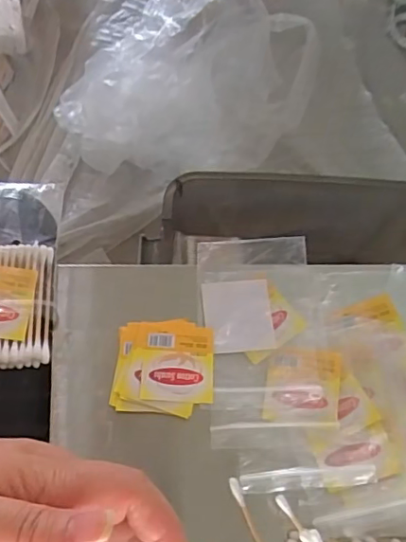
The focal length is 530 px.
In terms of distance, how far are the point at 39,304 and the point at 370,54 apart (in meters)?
0.962

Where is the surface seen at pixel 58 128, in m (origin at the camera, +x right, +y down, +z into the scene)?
(-0.239, -0.235, 0.873)

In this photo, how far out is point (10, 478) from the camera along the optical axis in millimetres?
200

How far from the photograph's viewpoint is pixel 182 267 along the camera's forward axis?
1.075 ft

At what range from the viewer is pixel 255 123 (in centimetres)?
85.2

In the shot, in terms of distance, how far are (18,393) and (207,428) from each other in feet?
0.343

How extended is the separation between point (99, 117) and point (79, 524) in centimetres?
68.5

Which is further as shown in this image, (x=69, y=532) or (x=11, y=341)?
(x=11, y=341)

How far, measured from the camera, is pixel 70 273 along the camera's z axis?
0.320 m

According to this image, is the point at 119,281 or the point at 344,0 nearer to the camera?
the point at 119,281

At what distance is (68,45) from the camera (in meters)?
0.998

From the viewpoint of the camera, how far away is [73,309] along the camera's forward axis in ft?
1.015

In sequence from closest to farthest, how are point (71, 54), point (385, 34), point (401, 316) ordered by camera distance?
point (401, 316), point (71, 54), point (385, 34)

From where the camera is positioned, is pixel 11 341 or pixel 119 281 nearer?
pixel 11 341

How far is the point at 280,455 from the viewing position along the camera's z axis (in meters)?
0.279

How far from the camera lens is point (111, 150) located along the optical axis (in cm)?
76.6

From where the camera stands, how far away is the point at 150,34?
2.329 feet

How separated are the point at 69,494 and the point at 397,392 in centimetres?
18.7

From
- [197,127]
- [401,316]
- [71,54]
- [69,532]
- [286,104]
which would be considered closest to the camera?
[69,532]

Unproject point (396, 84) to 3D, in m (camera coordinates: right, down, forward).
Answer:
(0.366, -0.354, 1.033)

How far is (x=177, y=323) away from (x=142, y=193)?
1.930 ft

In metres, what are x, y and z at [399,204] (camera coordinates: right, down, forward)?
(0.260, -0.088, 0.720)

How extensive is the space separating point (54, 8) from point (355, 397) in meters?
1.007
